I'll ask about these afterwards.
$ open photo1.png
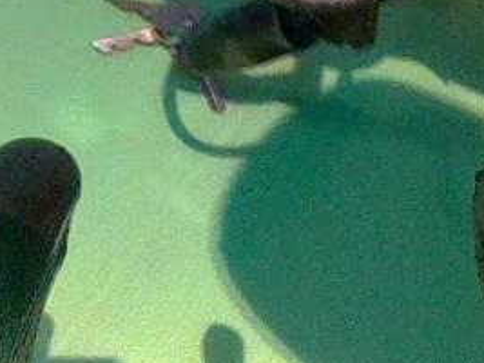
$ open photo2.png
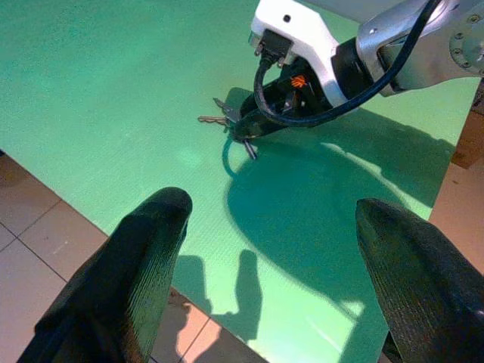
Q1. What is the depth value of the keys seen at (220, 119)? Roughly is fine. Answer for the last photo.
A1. 325 mm

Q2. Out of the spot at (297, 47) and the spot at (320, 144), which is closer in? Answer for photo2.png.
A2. the spot at (297, 47)

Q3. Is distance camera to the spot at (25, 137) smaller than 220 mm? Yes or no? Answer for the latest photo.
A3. no

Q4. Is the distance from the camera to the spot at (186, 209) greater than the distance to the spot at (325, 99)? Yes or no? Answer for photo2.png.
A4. no

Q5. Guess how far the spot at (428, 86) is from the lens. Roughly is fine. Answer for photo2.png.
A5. 220 mm

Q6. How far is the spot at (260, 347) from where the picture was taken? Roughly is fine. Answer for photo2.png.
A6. 212 mm

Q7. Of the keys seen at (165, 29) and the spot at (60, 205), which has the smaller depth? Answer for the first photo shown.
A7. the spot at (60, 205)

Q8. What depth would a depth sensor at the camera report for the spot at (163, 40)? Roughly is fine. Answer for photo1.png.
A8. 321 mm

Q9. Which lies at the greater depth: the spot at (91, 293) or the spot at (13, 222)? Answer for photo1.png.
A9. the spot at (91, 293)

